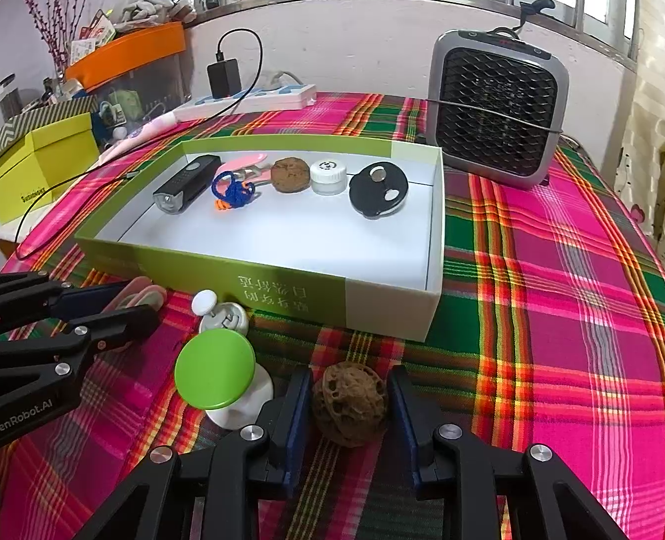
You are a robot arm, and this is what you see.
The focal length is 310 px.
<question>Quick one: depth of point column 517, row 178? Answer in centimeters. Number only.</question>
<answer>21.5</answer>
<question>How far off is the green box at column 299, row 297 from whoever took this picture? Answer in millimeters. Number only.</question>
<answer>131</answer>
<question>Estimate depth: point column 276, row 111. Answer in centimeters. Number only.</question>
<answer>40.4</answer>
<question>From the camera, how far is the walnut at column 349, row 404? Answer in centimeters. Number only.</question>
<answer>9.4</answer>
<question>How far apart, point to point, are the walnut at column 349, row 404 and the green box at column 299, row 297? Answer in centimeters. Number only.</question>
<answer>5.3</answer>
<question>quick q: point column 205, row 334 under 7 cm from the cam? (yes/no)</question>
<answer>No</answer>
